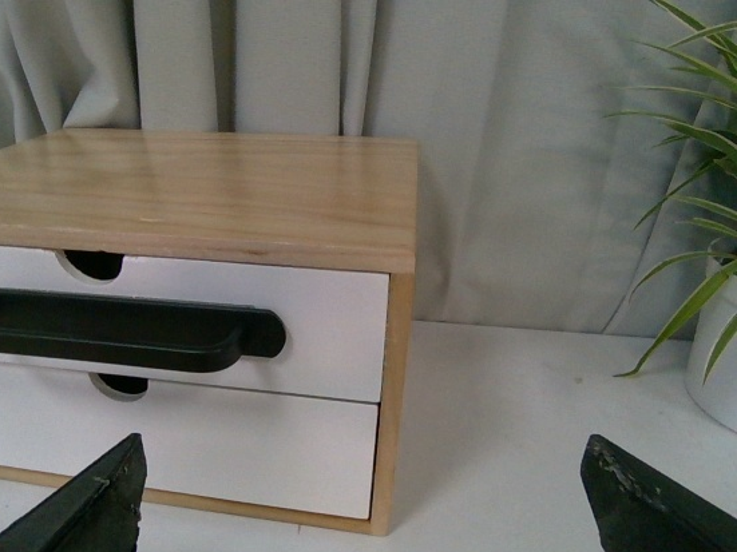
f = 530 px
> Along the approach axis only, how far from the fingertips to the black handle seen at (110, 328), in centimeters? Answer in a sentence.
In the pointing direction, the distance still to close between the jaws and the black handle seen at (110, 328) is 17.3 centimeters.
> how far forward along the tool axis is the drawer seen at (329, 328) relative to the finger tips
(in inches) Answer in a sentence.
Only counting the approach direction, the drawer seen at (329, 328) is forward of the fingertip plane by 6.5 inches.
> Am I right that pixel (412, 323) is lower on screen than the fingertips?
No.
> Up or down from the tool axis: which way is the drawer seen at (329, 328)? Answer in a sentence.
For pointing at the drawer seen at (329, 328), the required vertical shift in the gripper's frame is down.
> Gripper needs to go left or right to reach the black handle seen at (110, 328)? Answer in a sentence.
For alignment with the black handle seen at (110, 328), the direction of travel is left.
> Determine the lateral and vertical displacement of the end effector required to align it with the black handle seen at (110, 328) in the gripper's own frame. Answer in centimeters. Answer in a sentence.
The alignment correction needed for the black handle seen at (110, 328) in the gripper's own frame is 11.6 centimeters to the left and 7.5 centimeters down.
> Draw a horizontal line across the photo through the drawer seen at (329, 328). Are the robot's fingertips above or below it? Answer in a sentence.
In the photo, the robot's fingertips are below the drawer seen at (329, 328).
